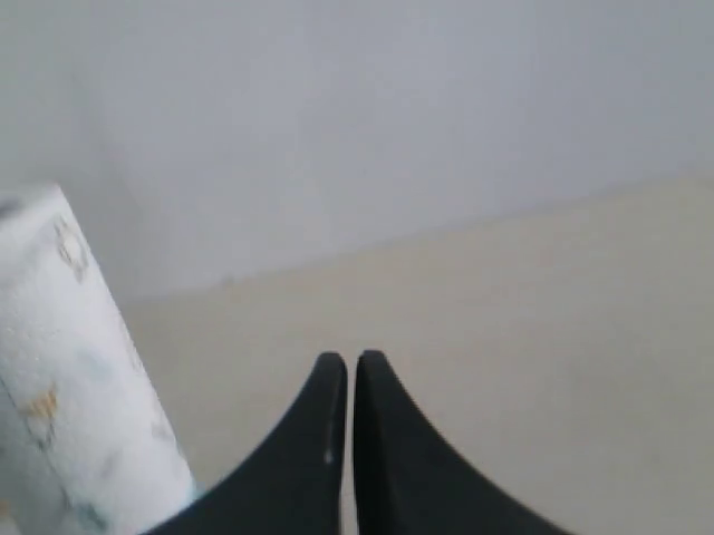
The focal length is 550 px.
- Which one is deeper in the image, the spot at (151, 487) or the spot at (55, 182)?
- the spot at (55, 182)
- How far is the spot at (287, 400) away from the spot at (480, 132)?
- roughly 14.7 inches
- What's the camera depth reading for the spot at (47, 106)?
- roughly 25.0 inches
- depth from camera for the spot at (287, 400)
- roughly 19.2 inches
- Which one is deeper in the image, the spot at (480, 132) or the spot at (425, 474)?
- the spot at (480, 132)
